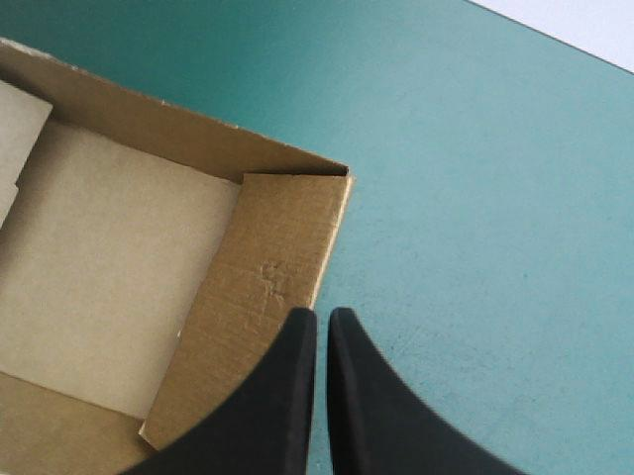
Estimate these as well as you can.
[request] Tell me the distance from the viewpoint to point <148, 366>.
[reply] 0.328 metres
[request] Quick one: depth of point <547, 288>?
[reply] 0.372 metres
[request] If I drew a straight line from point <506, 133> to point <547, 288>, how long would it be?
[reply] 0.128 metres
